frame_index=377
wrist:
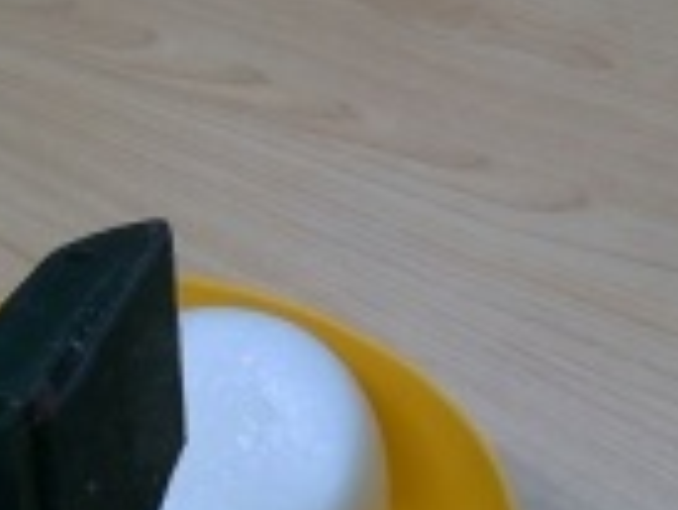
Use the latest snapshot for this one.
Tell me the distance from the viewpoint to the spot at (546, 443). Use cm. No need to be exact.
25
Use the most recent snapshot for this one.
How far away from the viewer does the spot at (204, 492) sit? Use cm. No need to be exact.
18
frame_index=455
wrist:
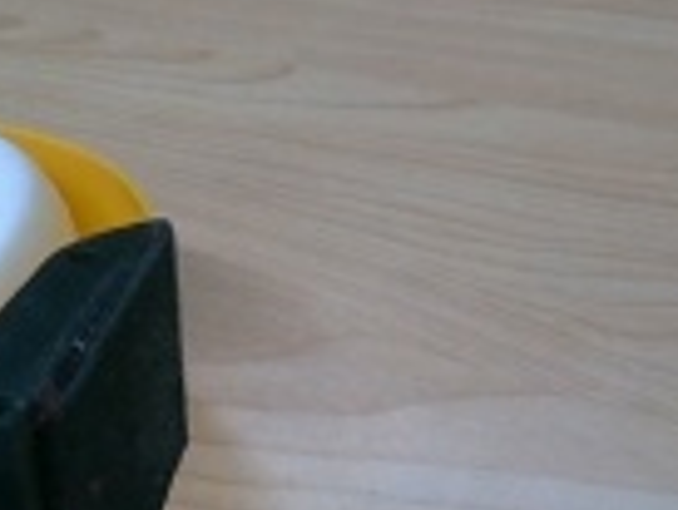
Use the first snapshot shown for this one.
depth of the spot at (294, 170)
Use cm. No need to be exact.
32
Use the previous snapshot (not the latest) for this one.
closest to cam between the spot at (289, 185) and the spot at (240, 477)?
spot at (240, 477)
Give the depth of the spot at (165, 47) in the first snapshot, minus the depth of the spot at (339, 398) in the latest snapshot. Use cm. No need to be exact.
11
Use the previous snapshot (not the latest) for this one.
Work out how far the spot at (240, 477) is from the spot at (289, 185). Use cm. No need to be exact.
15
